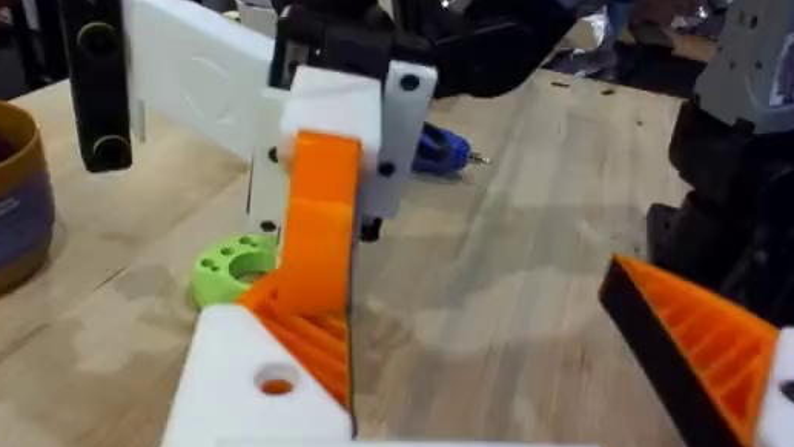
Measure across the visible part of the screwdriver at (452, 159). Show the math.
Real size ~ 4.0 cm
Endpoints: (448, 174), (459, 136)
Size in pixels = sqrt((459 - 448)**2 + (174 - 136)**2) = 40 px
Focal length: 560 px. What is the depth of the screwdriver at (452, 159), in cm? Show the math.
Depth = focal length * real size / size in pixels = 560 * 4.0 / 40 = 56.0 cm
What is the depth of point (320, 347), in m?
0.148
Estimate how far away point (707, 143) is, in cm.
40.4
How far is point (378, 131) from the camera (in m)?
0.180
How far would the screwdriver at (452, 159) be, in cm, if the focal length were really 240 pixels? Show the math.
Depth = focal length * real size / size in pixels = 240 * 4.0 / 40 = 24.0 cm
